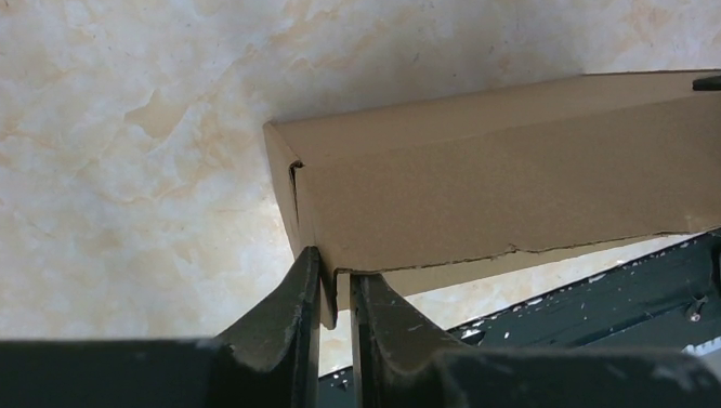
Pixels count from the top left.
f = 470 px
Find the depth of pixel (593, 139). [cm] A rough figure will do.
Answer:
18 centimeters
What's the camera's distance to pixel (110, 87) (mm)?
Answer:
302 millimeters
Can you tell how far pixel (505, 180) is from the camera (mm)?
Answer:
158 millimeters
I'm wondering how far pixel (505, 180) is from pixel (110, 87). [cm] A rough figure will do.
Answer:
27 centimeters
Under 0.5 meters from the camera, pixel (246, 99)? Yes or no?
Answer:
yes
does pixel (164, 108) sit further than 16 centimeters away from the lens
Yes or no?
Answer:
yes
